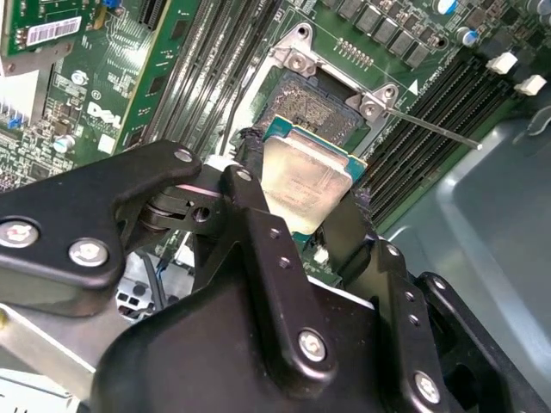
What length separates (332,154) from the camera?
0.471ft

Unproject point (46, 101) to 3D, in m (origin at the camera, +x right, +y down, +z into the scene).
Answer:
(-0.132, -0.060, 0.195)

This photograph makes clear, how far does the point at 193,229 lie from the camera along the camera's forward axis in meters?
0.105

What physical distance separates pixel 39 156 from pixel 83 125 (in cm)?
4.2

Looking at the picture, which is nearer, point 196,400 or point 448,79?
point 196,400

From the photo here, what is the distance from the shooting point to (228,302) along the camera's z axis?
70mm

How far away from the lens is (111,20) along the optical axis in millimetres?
170

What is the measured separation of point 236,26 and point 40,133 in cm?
13.9

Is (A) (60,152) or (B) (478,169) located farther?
(A) (60,152)

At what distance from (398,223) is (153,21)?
18.5 centimetres

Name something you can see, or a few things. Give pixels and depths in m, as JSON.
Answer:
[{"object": "cpu", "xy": [308, 176], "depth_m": 0.146}]

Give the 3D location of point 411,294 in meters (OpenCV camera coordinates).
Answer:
(0.038, 0.025, 0.095)

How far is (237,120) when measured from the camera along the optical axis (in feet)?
0.641

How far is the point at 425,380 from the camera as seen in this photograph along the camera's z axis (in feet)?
0.225

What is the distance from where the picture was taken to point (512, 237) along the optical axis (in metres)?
0.155

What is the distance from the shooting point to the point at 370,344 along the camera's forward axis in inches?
3.15

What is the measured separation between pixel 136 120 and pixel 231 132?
5.2 centimetres

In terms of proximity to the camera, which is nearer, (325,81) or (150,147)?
(150,147)
